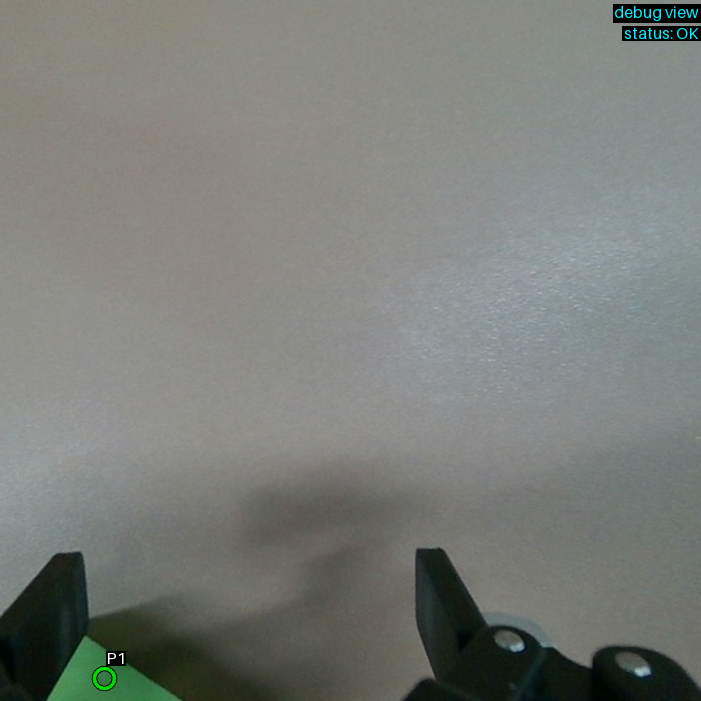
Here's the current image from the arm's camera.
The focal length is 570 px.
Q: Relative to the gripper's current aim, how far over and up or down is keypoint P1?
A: Left by 5.6 cm, then down by 6.3 cm.
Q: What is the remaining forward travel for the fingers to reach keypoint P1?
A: 3.3 cm.
